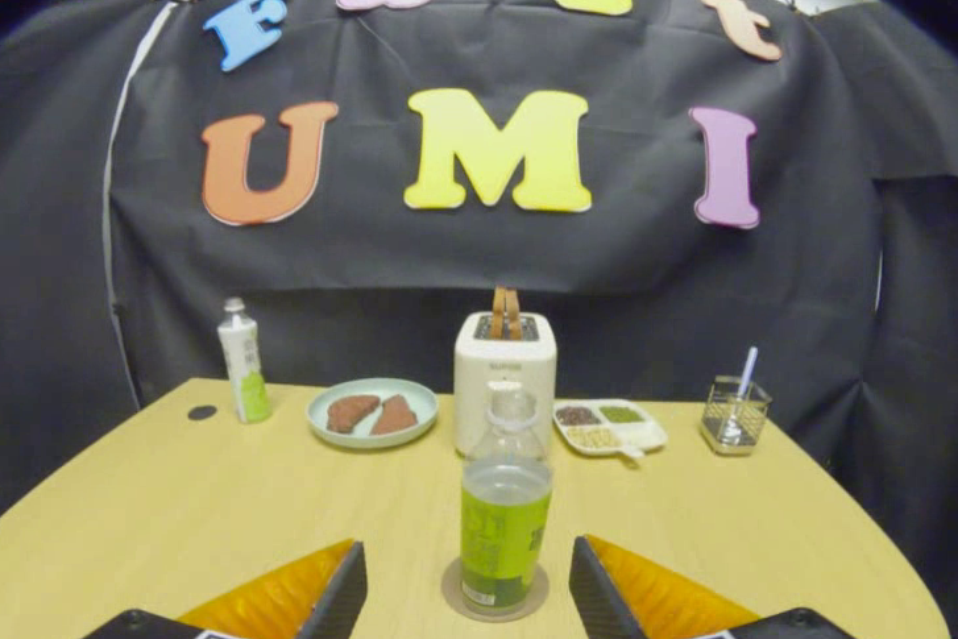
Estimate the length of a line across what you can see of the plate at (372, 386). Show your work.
Real size ≈ 19.1 cm
Opposite edges: (307, 413), (435, 413)
Size in pixels = 435 - 307 = 128 px
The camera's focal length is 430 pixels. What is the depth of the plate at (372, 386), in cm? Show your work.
Depth = focal length · real size / size in pixels = 430 · 19.1 / 128 = 64.2 cm
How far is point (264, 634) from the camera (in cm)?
7.9
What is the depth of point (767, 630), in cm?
6.3
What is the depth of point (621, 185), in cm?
66.6
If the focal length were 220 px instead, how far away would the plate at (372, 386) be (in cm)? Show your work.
Depth = focal length · real size / size in pixels = 220 · 19.1 / 128 = 32.8 cm
